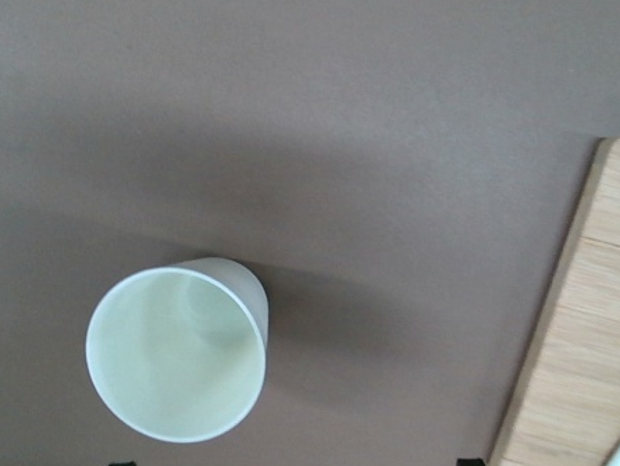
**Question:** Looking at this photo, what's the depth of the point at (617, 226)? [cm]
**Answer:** ~26.5 centimeters.

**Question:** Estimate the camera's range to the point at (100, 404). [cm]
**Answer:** ~31.4 centimeters.

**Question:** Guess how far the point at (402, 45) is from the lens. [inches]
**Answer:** ~10.9 inches.

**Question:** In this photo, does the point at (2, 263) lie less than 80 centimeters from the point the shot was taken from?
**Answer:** Yes.

